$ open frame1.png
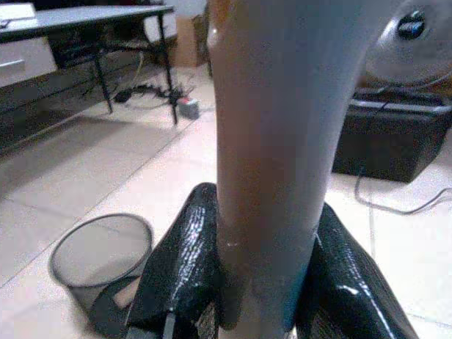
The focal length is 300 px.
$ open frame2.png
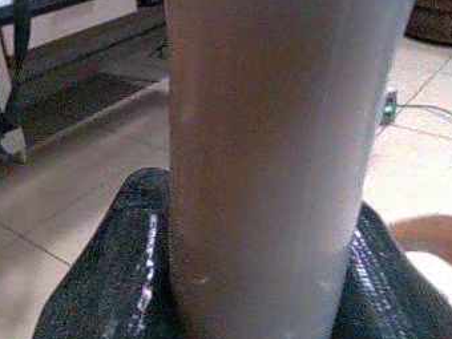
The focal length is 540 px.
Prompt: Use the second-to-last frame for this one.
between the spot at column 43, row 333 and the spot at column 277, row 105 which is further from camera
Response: the spot at column 43, row 333

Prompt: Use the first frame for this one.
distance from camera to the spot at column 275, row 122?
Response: roughly 52 millimeters

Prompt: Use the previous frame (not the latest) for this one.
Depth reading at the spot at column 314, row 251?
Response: roughly 62 millimeters

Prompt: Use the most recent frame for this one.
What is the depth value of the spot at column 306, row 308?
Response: roughly 59 millimeters

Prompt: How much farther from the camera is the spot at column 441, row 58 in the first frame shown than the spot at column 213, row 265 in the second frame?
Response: 959 millimeters

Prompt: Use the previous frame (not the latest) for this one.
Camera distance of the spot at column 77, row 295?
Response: roughly 703 millimeters

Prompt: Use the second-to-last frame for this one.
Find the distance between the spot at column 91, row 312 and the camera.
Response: roughly 748 millimeters

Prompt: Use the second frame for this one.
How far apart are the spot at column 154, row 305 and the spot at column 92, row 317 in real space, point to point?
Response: roughly 7 millimeters

